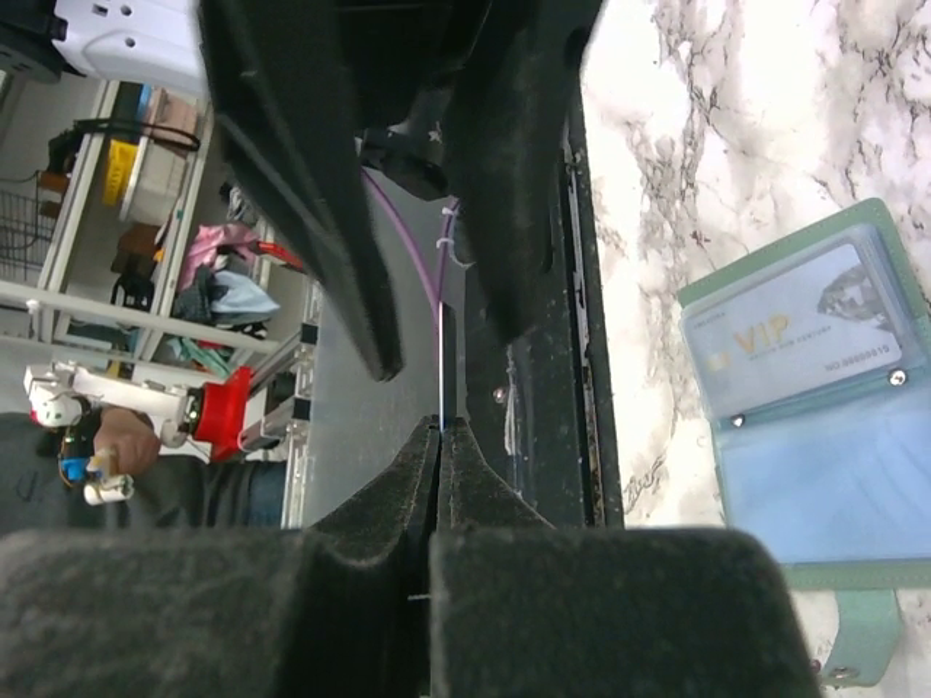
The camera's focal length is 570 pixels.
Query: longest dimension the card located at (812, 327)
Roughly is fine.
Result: Around 9cm.
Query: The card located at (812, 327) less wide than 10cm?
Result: Yes.
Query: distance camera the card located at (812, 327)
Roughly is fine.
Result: Around 25cm.
